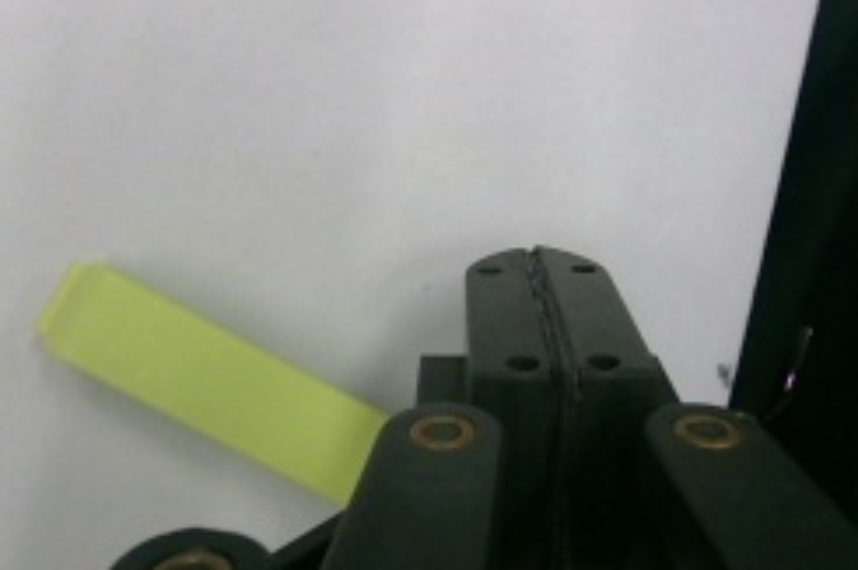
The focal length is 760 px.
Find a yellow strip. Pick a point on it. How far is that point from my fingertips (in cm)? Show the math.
Where the fingertips would meet: at (545, 389), depth ≈ 11.2 cm
Yellow strip: at (117, 330), depth ≈ 9.7 cm
Forward = object depth − fingertip depth = 9.7 − 11.2 = -1.5 cm
Right of the fingertips ≈ -5.6 cm
Down from the fingertips ≈ -0.8 cm
Distance = √(forward² + right² + down²) = √((-1.5)² + (-5.6)² + (-0.8)²) = 5.9 cm
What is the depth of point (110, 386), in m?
0.10
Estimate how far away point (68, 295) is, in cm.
9.8
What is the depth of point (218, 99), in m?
0.11
